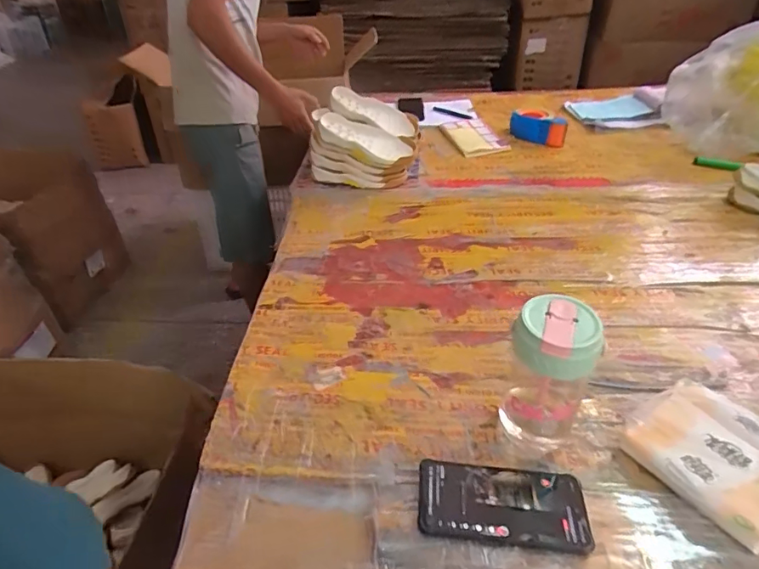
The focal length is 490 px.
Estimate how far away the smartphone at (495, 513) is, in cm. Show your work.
Edge pixels: (417, 501), (589, 519)
Physical span parallel to the image plane: about 18.1 cm
Span in pixels = sqrt((589 - 417)^2 + (519 - 501)^2) = 173 px
Depth = focal length * physical span / span in pixels = 490 * 18.1 / 173 = 51.3 cm
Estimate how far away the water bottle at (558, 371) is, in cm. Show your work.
Edge pixels: (577, 299), (517, 440)
Physical span parallel to the image plane: about 17.2 cm
Span in pixels = sqrt((577 - 517)^2 + (440 - 299)^2) = 153 px
Depth = focal length * physical span / span in pixels = 490 * 17.2 / 153 = 55.1 cm
